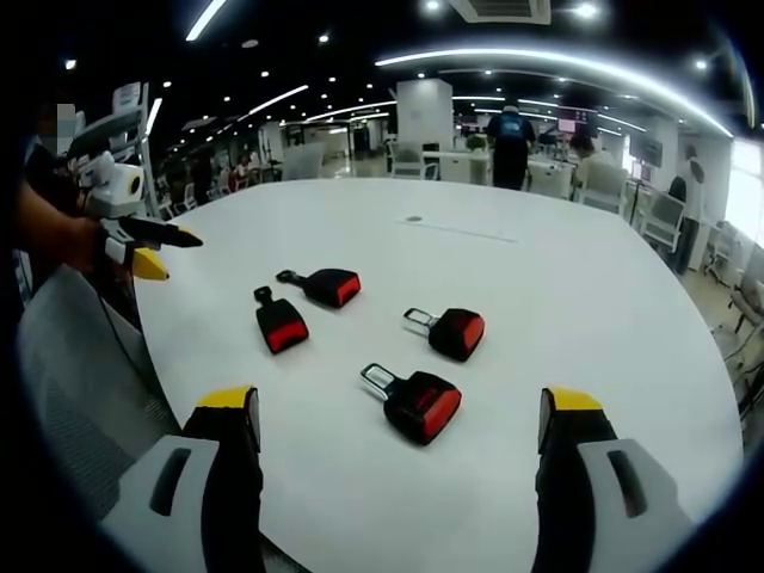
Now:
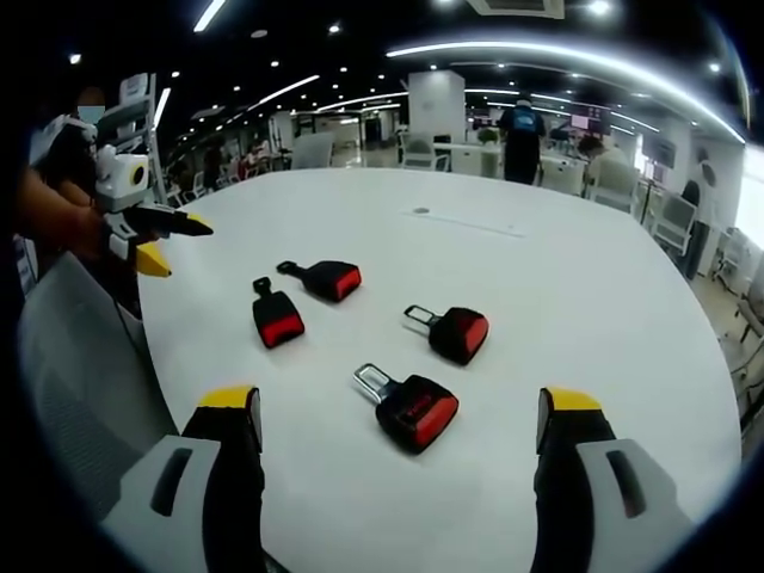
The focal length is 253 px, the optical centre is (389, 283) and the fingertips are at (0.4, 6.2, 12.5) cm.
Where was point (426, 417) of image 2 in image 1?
[433, 409]
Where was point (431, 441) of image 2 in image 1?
[437, 432]
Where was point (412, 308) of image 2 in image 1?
[411, 311]
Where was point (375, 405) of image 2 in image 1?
[382, 401]
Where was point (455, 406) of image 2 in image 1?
[458, 399]
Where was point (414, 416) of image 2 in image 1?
[421, 408]
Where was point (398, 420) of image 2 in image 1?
[406, 412]
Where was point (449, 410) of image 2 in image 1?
[453, 402]
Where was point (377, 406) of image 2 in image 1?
[385, 402]
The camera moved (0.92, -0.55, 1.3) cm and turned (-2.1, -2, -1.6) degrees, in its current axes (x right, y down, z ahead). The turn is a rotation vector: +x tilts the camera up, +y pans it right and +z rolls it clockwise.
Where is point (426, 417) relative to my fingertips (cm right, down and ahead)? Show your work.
In image 1: (433, 409)
Lens distortion: too large to triangulate
Depth by eye ~ 15.8 cm
Right of the camera ~ 2.6 cm
Down from the camera ~ 9.3 cm
From the fingertips = (right, down, depth) - fingertips = (2.6, 9.3, 15.8) - (0.4, 6.2, 12.5) = (2.2, 3.1, 3.3) cm
Would the fingertips close on that exact spot? no
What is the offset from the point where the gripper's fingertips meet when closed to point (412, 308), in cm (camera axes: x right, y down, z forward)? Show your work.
In image 1: (411, 311)
Lens distortion: small
Without the rotation = (411, 311) rotated by (2.1, 2, 1.6) degrees = (419, 302)
Shift in x = 419 - 412 = 7 px, too small to triangulate
Depth by eye ~ 28.8 cm
Right of the camera = (x - centre x) * depth / focal length = (412 - 389) * 28.8 / 253 = 2.6 cm
Down from the camera = (y - centre y) * depth / focal length = (308 - 283) * 28.8 / 253 = 2.8 cm
From the fingertips = (right, down, depth) - fingertips = (2.6, 2.8, 28.8) - (0.4, 6.2, 12.5) = (2.2, -3.4, 16.3) cm
Would the fingertips close on that exact spot? no
